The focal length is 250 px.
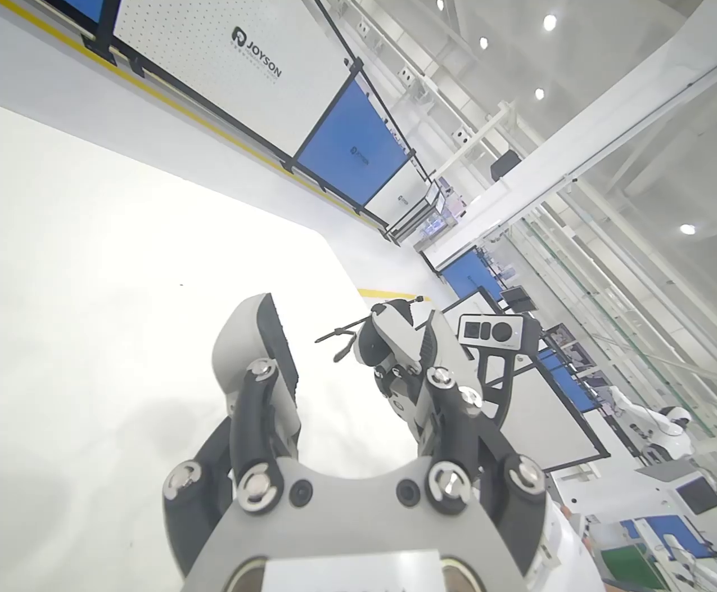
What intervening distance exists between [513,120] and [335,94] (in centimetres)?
317.2

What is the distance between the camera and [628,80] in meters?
2.019

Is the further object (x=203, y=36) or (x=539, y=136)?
(x=539, y=136)

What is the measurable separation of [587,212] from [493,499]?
198.11 inches

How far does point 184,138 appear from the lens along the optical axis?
152.5 centimetres

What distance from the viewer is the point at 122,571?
0.149 m

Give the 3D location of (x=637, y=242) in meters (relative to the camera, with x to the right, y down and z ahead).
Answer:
(3.675, -0.708, 3.442)

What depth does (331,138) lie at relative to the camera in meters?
2.268

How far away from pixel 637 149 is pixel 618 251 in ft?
4.439

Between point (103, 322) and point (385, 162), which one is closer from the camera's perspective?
point (103, 322)

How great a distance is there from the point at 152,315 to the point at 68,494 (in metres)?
0.144

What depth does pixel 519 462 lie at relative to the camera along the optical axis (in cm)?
6.7

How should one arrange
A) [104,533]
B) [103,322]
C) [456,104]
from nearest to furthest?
[104,533] → [103,322] → [456,104]

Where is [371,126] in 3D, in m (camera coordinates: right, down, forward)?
(0.117, -1.541, 2.323)

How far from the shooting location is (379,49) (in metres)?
4.057

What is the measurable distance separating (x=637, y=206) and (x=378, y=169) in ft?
11.320

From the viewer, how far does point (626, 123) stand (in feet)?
6.659

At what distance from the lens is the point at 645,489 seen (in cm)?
246.5

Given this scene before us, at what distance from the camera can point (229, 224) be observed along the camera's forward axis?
0.410 metres

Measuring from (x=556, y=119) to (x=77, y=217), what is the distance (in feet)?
15.967

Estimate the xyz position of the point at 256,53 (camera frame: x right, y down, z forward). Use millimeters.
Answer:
(-649, -1523, 1582)

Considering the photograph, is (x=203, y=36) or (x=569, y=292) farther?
(x=569, y=292)

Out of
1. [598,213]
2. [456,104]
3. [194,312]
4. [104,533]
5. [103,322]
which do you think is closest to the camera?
[104,533]
